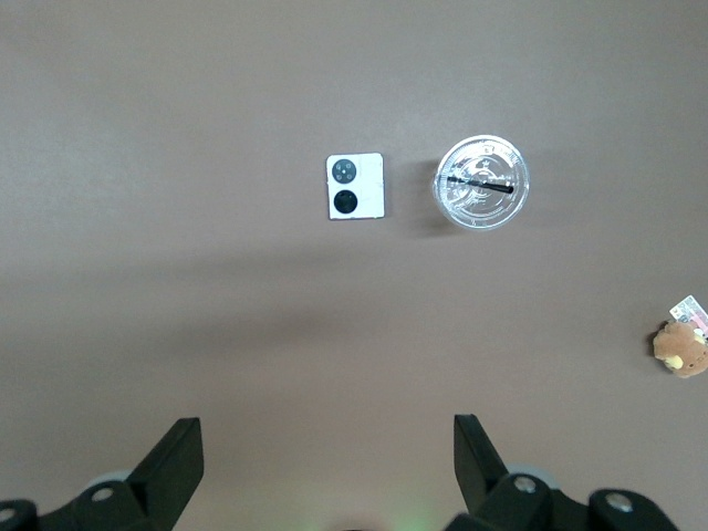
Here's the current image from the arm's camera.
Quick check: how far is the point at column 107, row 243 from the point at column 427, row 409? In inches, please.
around 20.6 in
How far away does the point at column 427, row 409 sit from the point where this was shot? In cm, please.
around 64.4 cm
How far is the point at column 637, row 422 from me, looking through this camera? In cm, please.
around 64.4 cm
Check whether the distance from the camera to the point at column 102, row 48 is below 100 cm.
yes
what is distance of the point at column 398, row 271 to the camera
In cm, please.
around 60.5 cm
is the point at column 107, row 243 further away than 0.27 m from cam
yes
